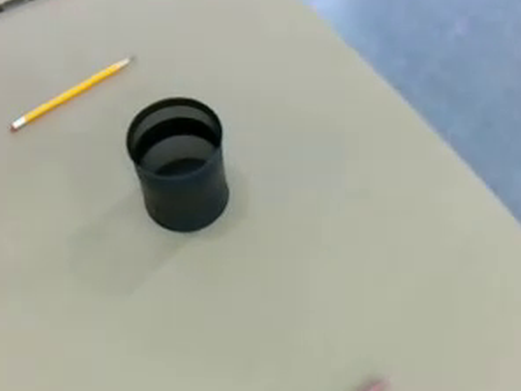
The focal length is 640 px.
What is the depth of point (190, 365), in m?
0.550
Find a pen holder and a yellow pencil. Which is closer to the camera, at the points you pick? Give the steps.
Pen holder: at (175, 141), depth: about 57.4 cm
Yellow pencil: at (108, 71), depth: about 67.6 cm
Depths: 57.4 < 67.6
Answer: pen holder
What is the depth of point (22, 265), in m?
0.601
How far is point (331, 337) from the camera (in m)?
0.548
